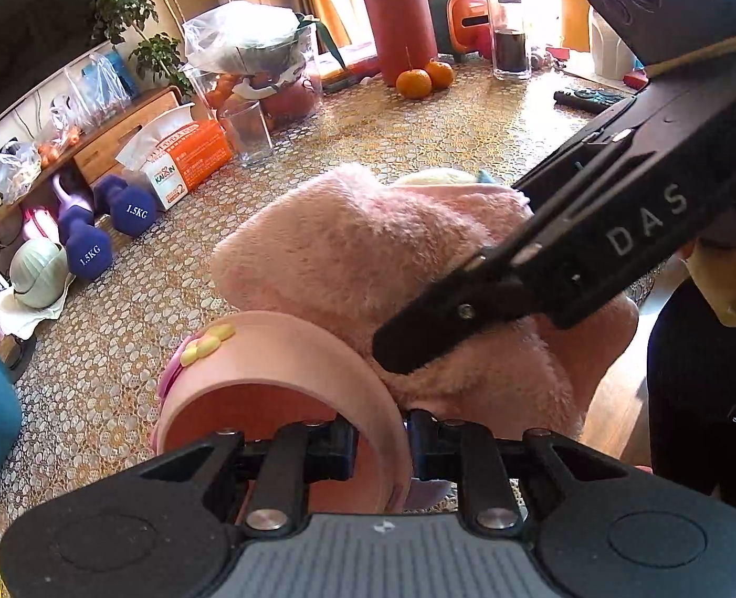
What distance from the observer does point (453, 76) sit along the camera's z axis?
0.543 meters

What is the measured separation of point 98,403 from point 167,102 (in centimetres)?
155.9

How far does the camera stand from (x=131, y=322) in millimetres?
334

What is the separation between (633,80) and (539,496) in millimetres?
707

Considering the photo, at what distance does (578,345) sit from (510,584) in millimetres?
91

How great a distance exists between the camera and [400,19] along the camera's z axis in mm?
503

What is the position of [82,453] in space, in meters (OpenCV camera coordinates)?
(-0.237, 0.124, 0.241)

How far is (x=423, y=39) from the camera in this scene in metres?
0.530

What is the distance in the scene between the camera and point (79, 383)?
0.295 meters

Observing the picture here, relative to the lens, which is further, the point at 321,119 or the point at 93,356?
the point at 321,119

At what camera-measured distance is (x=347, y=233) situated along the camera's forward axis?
0.390 ft

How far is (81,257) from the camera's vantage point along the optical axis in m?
0.377

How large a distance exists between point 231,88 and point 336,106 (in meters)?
0.177

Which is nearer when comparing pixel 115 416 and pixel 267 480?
pixel 267 480

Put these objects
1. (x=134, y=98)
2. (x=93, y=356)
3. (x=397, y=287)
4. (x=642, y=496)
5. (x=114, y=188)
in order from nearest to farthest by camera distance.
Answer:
(x=642, y=496)
(x=397, y=287)
(x=93, y=356)
(x=114, y=188)
(x=134, y=98)

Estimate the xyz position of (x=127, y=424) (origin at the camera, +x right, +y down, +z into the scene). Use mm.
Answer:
(-189, 96, 254)

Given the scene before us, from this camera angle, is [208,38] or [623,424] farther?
[623,424]

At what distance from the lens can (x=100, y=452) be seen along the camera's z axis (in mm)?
240

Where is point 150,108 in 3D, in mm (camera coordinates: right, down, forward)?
(-912, -796, 1323)

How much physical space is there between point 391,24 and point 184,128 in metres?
0.353

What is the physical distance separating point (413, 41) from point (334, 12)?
1.153 m

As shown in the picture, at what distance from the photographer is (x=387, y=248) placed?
117mm

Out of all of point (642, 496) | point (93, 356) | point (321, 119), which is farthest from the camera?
point (321, 119)
